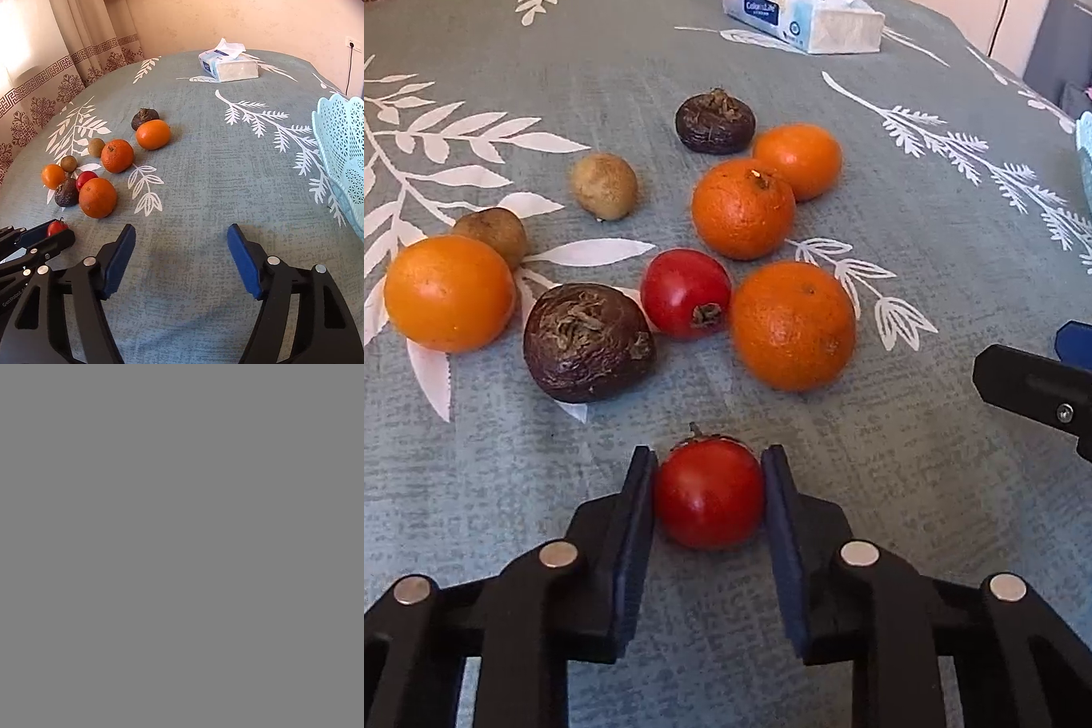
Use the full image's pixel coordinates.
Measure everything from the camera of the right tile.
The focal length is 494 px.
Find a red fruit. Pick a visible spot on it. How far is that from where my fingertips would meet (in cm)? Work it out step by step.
Where the fingertips would meet: at (707, 464), depth ≈ 13.1 cm
Red fruit: at (707, 494), depth ≈ 10.5 cm
Forward = object depth - fingertip depth = 10.5 - 13.1 = -2.6 cm
Right of the fingertips ≈ 0.0 cm
Down from the fingertips ≈ 0.0 cm
Distance = √(forward² + right² + down²) = √((-2.6)² + 0.0² + 0.0²) = 2.6 cm
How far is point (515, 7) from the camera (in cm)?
35.9
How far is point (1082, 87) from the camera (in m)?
1.08
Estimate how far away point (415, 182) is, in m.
0.20
